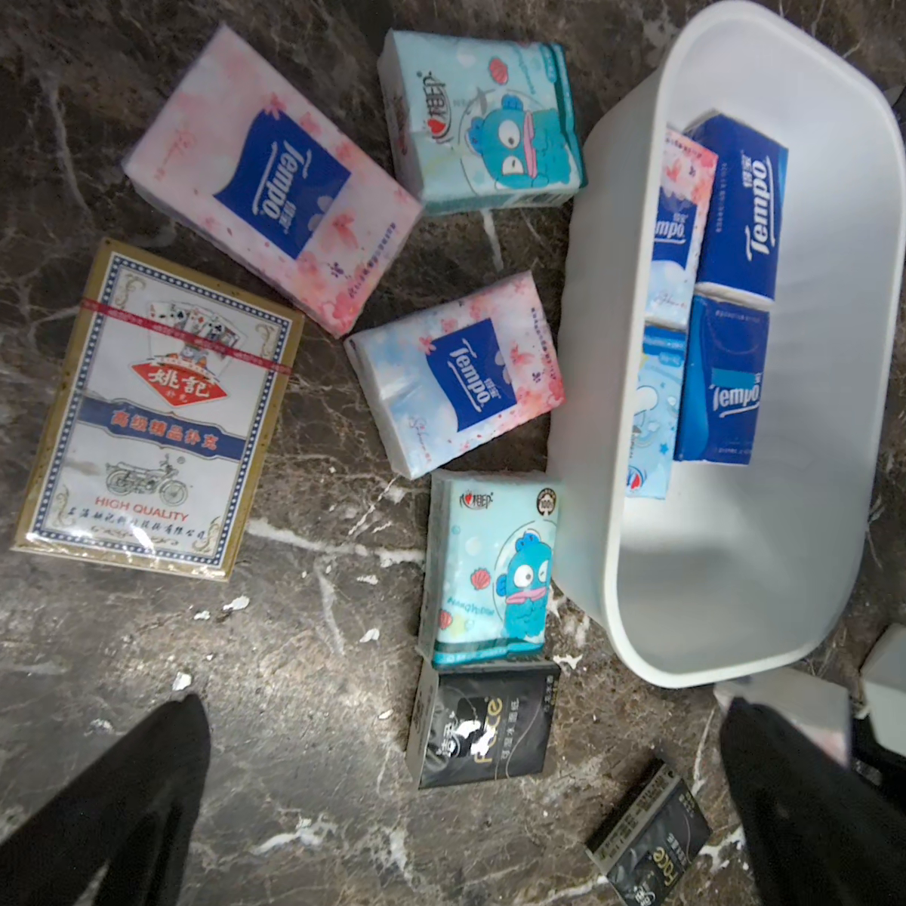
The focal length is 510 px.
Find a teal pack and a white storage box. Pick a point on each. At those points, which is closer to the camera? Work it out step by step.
Teal pack: at (476, 99), depth ≈ 18.1 cm
White storage box: at (713, 577), depth ≈ 28.0 cm
Comparison: 18.1 < 28.0
Answer: teal pack
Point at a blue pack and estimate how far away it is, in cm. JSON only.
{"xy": [718, 401], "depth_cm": 24.1}
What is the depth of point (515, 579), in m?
0.206
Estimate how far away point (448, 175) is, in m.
0.179
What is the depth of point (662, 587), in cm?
26.9
